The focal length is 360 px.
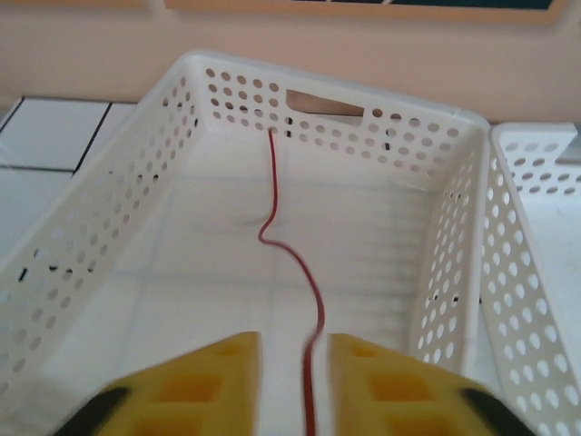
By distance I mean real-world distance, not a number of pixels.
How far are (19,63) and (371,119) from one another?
35.6 cm

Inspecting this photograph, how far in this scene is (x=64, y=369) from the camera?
24.1 cm

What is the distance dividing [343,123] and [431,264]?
136mm

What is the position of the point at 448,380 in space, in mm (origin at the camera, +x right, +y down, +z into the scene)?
(30, 30, 67)

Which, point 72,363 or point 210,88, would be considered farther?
point 210,88

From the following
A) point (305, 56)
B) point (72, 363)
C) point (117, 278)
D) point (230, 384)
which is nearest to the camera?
point (230, 384)

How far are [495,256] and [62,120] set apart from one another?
16.72 inches

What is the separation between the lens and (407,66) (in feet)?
1.112

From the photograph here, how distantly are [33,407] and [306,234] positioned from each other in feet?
0.721

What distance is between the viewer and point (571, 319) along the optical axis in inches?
10.30

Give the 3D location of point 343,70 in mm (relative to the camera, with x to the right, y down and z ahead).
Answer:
(53, -145, 346)

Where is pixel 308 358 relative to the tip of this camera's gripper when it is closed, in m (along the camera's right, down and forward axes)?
(0.012, 0.061, 0.153)

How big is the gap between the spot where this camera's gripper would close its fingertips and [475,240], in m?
0.159

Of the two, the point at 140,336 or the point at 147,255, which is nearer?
the point at 140,336

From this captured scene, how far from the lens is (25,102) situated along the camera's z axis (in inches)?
15.46

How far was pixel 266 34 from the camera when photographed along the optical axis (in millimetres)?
322

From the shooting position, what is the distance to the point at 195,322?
0.260 meters

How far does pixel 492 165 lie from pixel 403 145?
2.89 inches

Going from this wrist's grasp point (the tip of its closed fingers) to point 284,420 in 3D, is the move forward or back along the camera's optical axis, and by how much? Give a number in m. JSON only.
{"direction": "forward", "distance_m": 0.132}

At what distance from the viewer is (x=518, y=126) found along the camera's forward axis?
25.7 cm

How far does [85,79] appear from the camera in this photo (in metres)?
0.372

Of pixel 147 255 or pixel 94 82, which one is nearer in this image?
pixel 147 255

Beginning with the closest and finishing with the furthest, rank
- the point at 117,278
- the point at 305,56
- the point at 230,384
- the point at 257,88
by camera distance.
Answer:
the point at 230,384, the point at 117,278, the point at 257,88, the point at 305,56

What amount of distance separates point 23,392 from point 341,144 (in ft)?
0.974

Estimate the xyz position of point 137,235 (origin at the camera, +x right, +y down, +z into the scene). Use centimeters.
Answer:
(-12.5, 1.3, 29.7)

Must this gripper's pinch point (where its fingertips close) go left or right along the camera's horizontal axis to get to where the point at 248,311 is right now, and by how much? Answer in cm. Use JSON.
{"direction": "left", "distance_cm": 3.1}

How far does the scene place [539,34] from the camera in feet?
1.006
